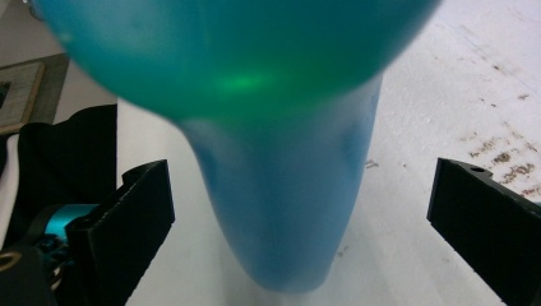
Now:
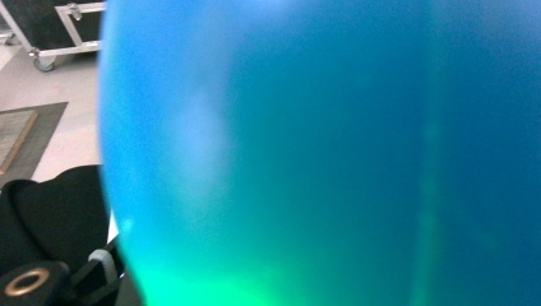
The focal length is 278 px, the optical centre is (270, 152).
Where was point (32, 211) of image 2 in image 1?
[51, 149]
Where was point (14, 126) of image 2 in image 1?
[25, 80]
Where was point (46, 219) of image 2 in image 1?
[65, 157]
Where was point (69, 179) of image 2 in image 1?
[79, 119]
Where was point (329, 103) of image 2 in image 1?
out of view
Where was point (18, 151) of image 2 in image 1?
[34, 104]
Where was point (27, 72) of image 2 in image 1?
[25, 22]
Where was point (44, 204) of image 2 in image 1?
[60, 144]
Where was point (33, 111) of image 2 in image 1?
[40, 63]
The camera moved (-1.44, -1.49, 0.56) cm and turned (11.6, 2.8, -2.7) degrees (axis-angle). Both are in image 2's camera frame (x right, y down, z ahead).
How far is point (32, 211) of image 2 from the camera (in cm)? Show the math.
Match in image 1: (51, 149)
Lens distortion: small
Without the rotation = (51, 149) rotated by (-11.6, -2.8, 2.7) degrees = (24, 196)
Parallax in y = 196 - 211 = -15 px
Pixels from centre = 196 - 152 = 44 px
Depth = (focal length * move down - pixels from centre * move ahead) / parallax = (278 * (-1.49) - 44 * 0.56) / (-15) = (-414.22 - 24.64) / (-15) = -438.86 / (-15) = 29.3 cm
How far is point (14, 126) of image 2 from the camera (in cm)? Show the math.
Match in image 1: (25, 80)
Lens distortion: small
Without the rotation = (25, 80) rotated by (-11.6, -2.8, 2.7) degrees = (12, 124)
Parallax in x = 12 - 14 = -2 px, too small to triangulate
Estimated depth ≈ 138.4 cm
